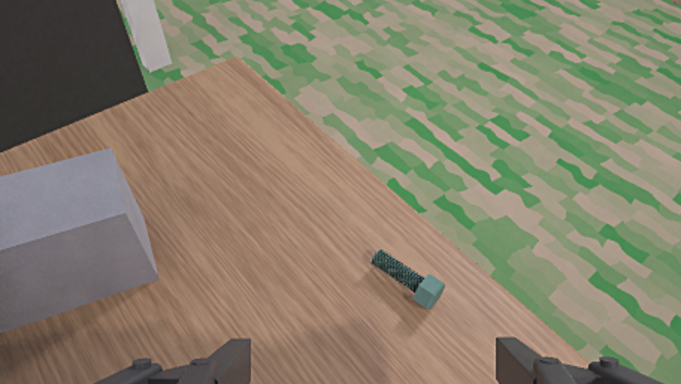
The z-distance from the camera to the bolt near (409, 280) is 0.27 m.
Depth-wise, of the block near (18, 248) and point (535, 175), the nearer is the block near (18, 248).
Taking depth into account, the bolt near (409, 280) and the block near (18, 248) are 0.18 m apart.
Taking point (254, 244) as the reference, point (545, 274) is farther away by 1.01 m.
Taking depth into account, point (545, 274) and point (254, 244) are 1.18 m apart.
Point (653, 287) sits 1.28 m from the camera.
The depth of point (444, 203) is 1.46 m.
